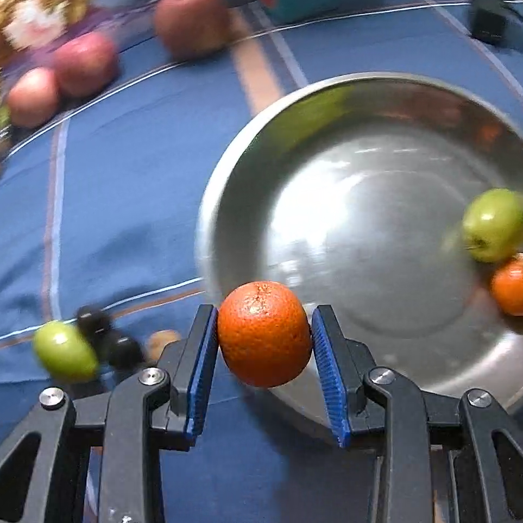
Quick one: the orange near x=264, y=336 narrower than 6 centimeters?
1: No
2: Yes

2: Yes

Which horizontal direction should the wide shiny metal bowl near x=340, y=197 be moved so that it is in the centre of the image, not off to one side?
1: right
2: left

2: left

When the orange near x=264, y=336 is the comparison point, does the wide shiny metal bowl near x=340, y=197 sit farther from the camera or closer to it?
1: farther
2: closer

1: farther

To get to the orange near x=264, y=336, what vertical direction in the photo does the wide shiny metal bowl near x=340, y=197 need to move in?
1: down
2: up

1: down

